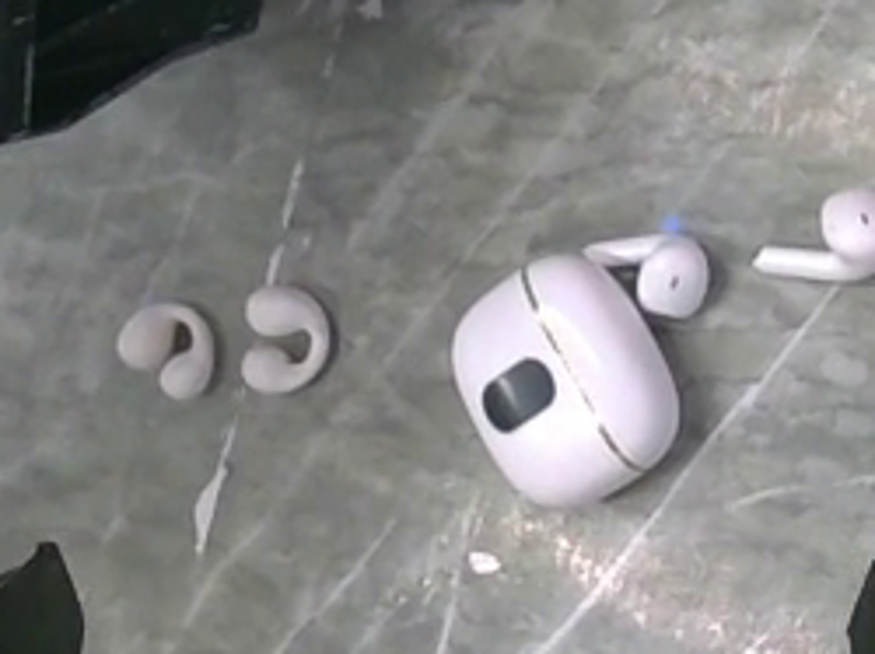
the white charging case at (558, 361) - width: 4 centimeters
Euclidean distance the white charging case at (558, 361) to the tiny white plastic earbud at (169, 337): 13 centimeters
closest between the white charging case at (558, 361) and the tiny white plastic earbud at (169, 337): the white charging case
